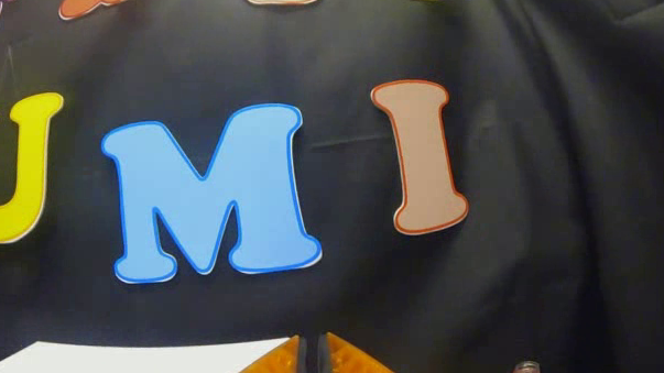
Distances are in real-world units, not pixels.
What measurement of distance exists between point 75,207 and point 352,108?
1.568ft

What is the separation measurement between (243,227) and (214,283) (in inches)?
4.13

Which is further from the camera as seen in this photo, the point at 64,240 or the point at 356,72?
the point at 356,72

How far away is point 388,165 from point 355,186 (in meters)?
0.067

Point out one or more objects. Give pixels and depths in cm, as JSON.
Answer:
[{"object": "cloth wall", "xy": [590, 169], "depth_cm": 55.4}]

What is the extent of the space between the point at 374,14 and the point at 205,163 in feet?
1.470

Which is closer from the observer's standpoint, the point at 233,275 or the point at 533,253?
the point at 233,275

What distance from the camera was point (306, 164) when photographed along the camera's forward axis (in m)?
0.533

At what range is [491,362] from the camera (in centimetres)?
58.1

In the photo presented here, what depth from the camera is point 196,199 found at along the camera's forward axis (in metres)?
0.494

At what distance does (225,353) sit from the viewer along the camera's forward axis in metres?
0.369

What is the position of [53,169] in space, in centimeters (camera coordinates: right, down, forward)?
(-44.8, -3.4, 45.6)

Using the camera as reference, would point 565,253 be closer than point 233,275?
No

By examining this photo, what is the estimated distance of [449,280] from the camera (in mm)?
562

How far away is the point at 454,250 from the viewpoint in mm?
568

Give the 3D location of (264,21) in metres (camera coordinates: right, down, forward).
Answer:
(-0.116, -0.339, 0.573)

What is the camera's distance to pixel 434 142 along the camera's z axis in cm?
58.0

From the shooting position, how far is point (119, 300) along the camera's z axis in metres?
0.451
